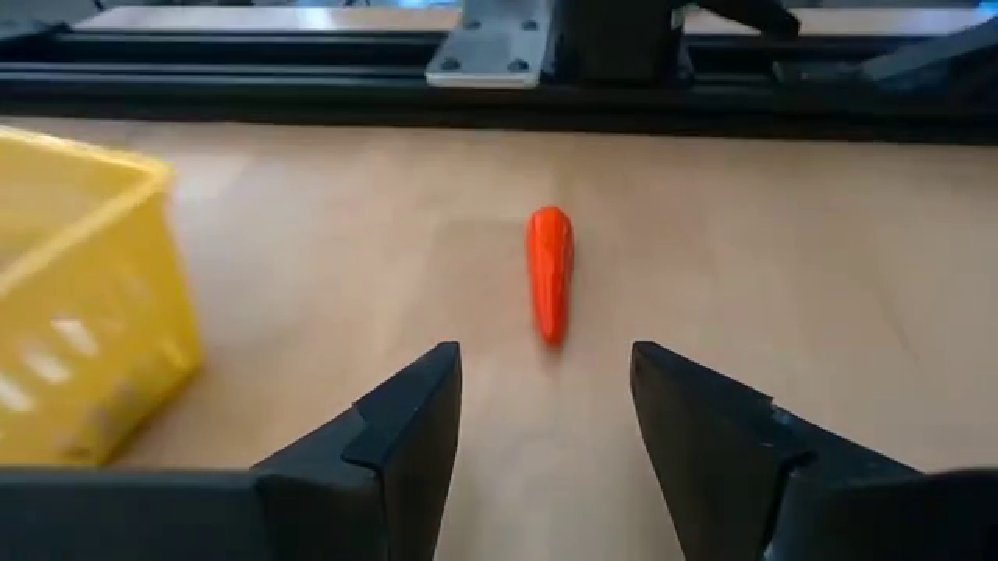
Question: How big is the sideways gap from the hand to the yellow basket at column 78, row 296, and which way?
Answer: Left 10 cm.

